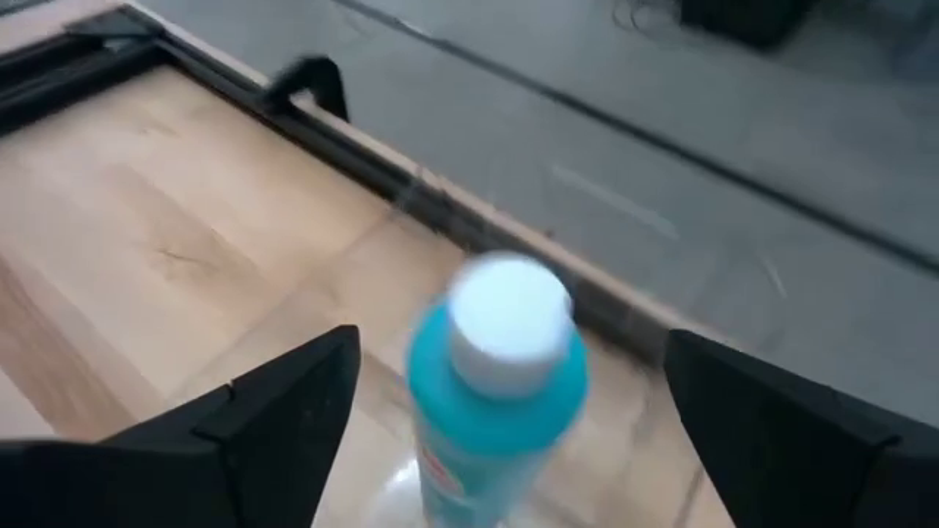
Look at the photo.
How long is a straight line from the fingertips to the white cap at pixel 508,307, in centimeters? 1.0 centimeters
